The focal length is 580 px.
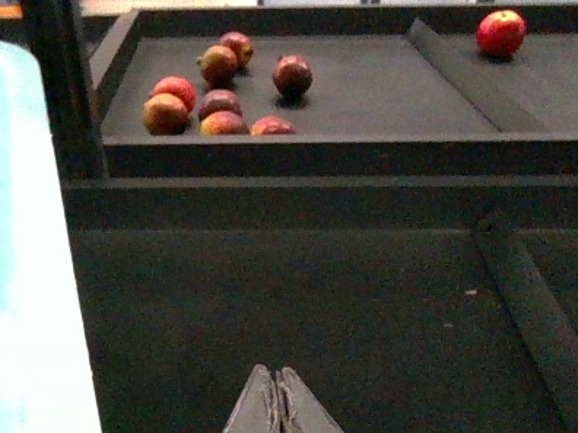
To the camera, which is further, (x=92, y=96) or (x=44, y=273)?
(x=92, y=96)

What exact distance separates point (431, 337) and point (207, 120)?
1.606 ft

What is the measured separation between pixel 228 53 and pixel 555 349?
32.20 inches

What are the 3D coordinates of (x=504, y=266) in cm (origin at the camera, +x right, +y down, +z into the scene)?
(26.4, 6.3, 74.7)

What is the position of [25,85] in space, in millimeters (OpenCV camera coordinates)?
(-127, -64, 273)

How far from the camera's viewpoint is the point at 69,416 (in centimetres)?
15.9

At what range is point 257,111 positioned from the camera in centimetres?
106.7

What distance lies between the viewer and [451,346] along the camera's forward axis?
2.104ft

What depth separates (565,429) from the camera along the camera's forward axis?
1.821 ft

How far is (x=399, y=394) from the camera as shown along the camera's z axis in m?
0.58

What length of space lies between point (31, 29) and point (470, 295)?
62.5cm

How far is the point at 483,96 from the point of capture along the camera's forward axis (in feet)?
3.62

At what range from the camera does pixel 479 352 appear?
0.64m

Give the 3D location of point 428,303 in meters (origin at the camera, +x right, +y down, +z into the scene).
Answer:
(0.162, 0.104, 0.697)

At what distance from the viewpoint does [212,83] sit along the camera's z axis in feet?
3.86

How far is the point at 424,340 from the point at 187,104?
1.968ft

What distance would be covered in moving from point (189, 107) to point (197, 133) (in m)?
0.08

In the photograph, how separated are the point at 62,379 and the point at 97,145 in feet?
2.25

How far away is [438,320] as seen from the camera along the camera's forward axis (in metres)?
0.68
